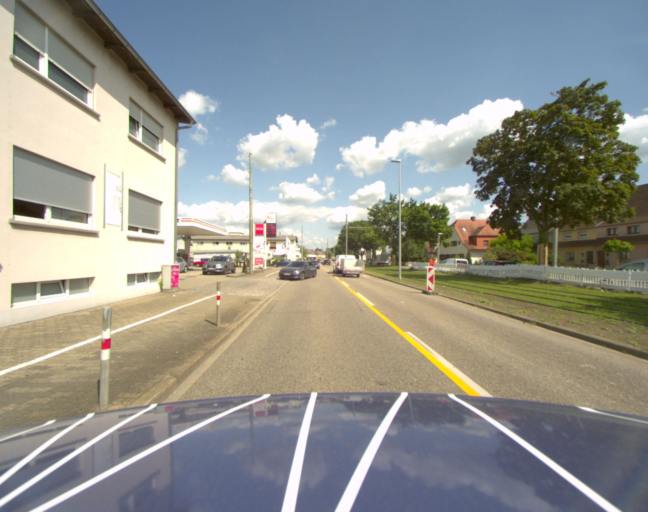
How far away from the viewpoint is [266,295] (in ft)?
39.2

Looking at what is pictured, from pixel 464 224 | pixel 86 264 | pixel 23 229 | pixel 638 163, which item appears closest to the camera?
pixel 23 229

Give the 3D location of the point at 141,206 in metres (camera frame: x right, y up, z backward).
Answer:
(-6.37, 1.73, -9.09)

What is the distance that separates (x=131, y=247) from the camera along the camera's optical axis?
850cm

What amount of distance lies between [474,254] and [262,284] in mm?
47446

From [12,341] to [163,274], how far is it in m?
5.74

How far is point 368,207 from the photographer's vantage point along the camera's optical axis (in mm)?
53032

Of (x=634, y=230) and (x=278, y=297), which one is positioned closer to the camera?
(x=278, y=297)

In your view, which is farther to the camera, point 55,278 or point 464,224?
point 464,224

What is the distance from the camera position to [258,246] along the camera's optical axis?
116ft

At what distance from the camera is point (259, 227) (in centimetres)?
3512

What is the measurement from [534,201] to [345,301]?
17084 millimetres

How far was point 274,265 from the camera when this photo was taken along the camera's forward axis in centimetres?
4611

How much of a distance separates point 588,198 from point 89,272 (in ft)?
75.2

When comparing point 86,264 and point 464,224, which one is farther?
point 464,224

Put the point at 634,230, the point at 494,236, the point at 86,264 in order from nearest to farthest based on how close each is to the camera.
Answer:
the point at 86,264, the point at 634,230, the point at 494,236

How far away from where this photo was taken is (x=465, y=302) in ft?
33.2

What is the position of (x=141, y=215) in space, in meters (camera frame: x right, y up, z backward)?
(-6.41, 1.42, -9.16)

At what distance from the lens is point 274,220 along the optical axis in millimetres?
35044

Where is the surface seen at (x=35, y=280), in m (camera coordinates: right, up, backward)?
(-6.19, -0.53, -5.50)

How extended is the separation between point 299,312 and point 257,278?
1273 centimetres

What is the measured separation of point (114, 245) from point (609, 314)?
15.1 m

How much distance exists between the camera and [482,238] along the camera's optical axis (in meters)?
51.7
